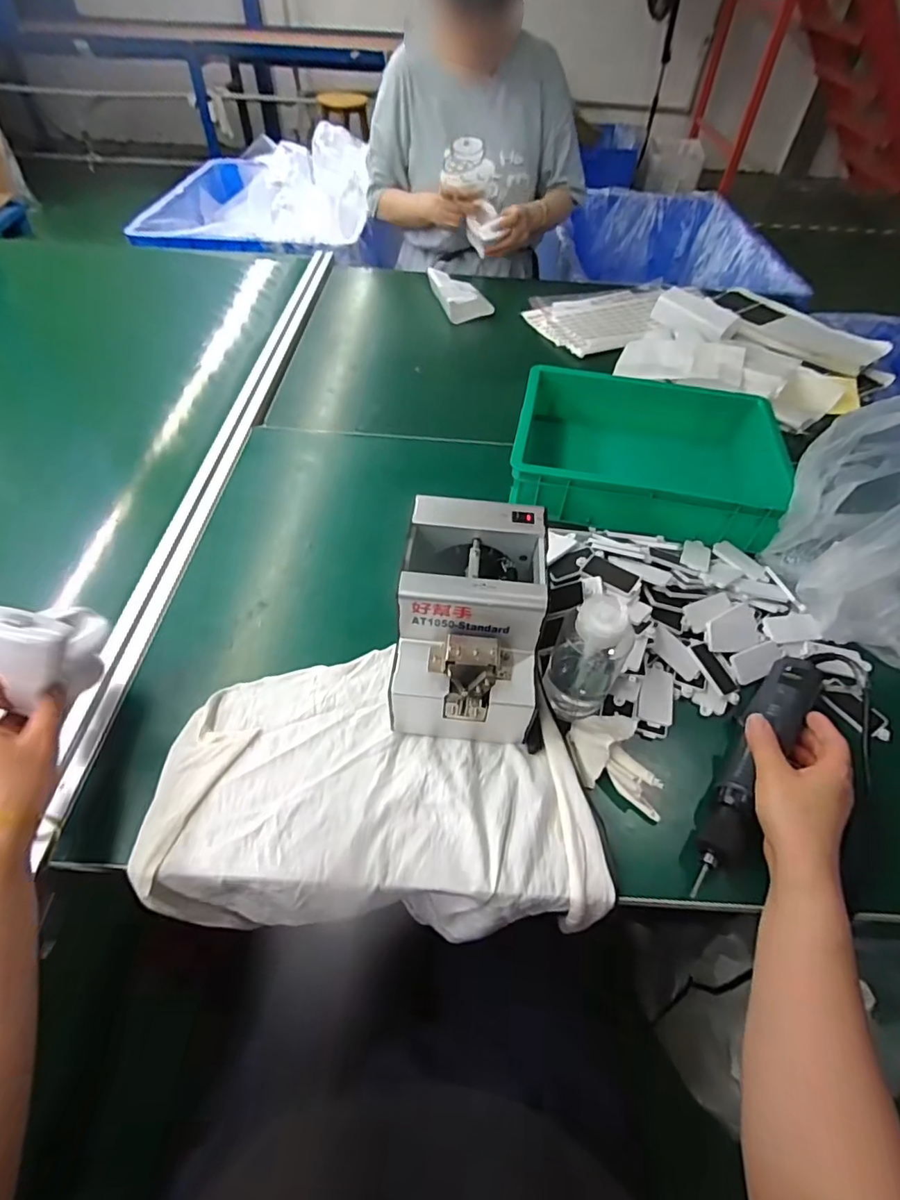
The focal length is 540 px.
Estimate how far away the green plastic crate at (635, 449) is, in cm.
74.5
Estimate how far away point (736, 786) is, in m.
0.464
